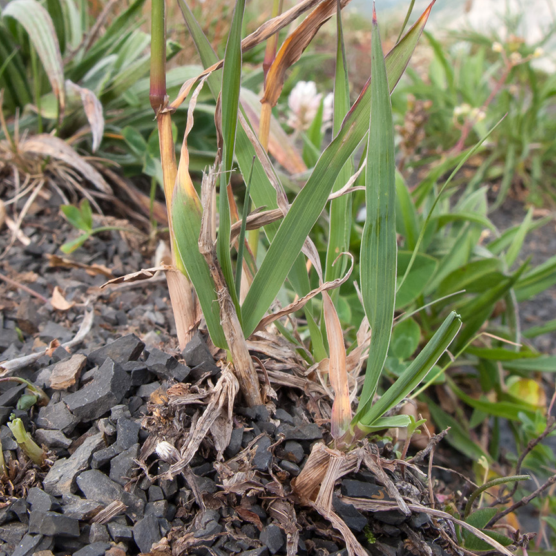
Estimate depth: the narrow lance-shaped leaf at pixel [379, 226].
20.6 cm.
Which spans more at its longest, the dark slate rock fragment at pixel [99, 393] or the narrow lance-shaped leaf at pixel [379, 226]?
The narrow lance-shaped leaf.
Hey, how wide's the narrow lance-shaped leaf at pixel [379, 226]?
1.1 cm.
